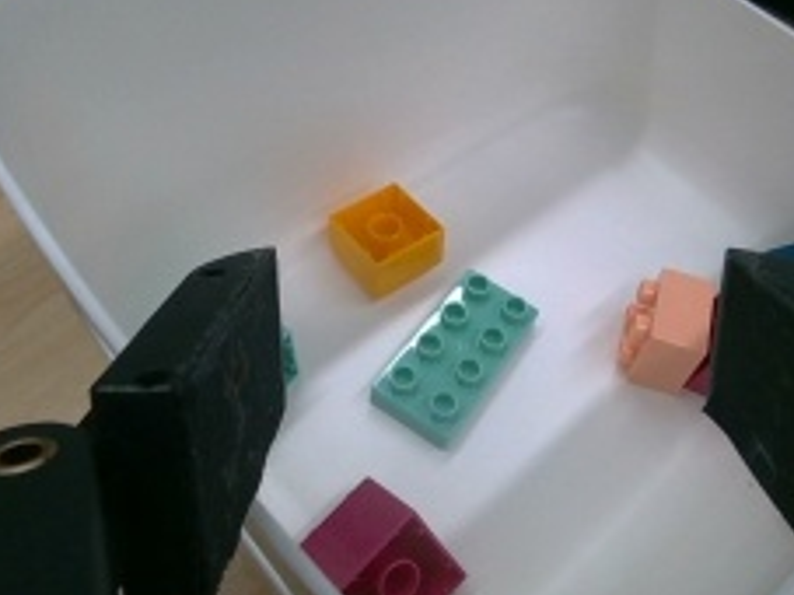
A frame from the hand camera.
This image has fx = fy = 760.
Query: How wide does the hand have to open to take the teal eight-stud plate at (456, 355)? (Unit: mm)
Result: around 32 mm
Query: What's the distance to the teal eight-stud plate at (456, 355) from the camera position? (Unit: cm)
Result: around 26.3 cm
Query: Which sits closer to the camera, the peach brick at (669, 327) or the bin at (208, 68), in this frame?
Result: the bin
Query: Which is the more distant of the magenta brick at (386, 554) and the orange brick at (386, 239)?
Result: the orange brick
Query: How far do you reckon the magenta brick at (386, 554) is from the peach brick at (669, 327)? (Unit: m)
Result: around 0.121 m
